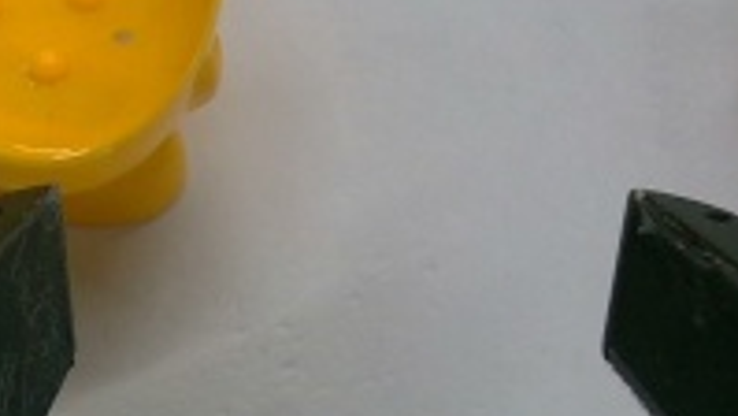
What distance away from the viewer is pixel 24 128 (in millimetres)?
153

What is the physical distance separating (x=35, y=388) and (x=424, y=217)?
115 mm

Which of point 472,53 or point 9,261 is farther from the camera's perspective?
point 472,53

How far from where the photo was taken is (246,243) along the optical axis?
177 millimetres

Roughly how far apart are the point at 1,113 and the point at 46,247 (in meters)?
0.071

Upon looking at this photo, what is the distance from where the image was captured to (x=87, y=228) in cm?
17.0

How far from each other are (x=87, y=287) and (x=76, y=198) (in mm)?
19

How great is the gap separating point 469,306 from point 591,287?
32 millimetres

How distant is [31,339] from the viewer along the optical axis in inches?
3.58

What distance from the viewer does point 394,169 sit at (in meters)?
0.198

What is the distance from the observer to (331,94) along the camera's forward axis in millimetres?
206

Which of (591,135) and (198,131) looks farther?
(591,135)

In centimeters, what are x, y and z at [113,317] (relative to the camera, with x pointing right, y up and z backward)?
(-5.2, -2.2, -16.0)

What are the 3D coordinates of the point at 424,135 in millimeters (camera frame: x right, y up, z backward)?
(13, 18, -206)

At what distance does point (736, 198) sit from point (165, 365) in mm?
154

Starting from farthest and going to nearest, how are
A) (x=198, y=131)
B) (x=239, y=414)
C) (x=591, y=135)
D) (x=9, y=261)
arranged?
(x=591, y=135), (x=198, y=131), (x=239, y=414), (x=9, y=261)

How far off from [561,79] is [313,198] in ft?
0.277

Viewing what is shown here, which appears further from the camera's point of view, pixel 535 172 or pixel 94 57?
pixel 535 172

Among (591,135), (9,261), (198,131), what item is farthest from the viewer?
(591,135)

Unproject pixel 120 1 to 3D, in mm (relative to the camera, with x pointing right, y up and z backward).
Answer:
(-55, 45, -175)

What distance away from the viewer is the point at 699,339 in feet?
0.305

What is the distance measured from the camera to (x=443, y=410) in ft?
0.546

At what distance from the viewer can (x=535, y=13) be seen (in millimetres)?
242
